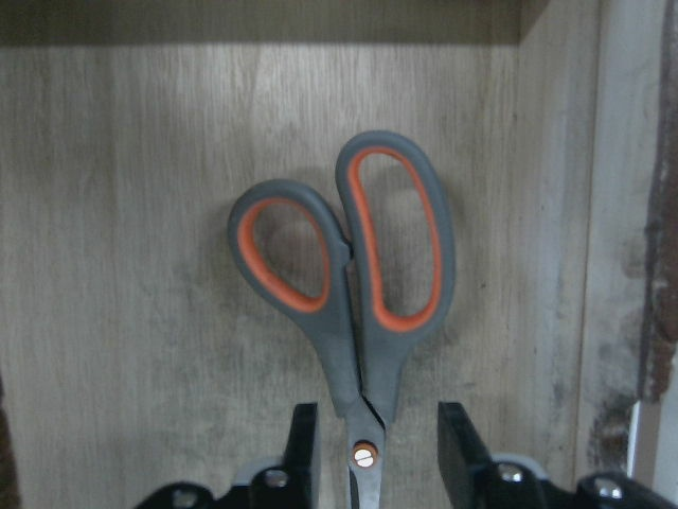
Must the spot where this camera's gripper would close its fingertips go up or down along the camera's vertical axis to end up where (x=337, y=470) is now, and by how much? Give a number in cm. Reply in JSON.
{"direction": "down", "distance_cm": 3.1}

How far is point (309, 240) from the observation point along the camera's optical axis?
0.191 m

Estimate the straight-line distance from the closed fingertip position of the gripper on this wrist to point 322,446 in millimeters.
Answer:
51

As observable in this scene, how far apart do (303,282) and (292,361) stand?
1.27 inches

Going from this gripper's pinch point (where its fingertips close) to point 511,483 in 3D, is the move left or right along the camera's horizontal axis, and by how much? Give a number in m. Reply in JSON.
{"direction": "right", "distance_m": 0.025}

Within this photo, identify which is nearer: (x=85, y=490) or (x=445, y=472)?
(x=445, y=472)

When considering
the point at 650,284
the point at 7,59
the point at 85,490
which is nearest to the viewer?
the point at 650,284

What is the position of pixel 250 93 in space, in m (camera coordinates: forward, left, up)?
(0.180, 0.033, 0.059)

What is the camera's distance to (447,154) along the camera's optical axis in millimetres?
188

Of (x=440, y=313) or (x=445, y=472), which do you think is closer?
(x=445, y=472)

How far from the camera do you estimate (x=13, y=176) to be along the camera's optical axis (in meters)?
0.182

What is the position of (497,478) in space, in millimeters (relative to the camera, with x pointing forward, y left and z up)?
(111, -35, -50)

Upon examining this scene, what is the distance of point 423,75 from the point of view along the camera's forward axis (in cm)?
18.2

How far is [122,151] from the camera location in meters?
0.182

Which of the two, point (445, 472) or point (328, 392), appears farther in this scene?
point (328, 392)

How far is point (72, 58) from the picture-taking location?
175 millimetres

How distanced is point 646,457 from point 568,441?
1.81 inches

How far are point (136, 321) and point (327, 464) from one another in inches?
3.82

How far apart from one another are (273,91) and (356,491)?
6.46 inches

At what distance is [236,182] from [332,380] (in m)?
0.085

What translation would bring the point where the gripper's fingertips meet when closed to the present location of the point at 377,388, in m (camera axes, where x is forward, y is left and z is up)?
(0.037, -0.003, 0.005)

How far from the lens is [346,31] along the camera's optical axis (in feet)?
0.582

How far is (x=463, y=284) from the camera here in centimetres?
19.7

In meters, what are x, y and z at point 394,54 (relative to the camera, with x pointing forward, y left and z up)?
(0.180, -0.020, 0.074)

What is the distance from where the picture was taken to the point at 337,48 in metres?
0.178

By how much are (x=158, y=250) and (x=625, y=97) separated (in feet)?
0.555

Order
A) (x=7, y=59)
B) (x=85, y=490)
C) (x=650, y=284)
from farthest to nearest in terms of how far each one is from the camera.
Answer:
(x=85, y=490) → (x=7, y=59) → (x=650, y=284)
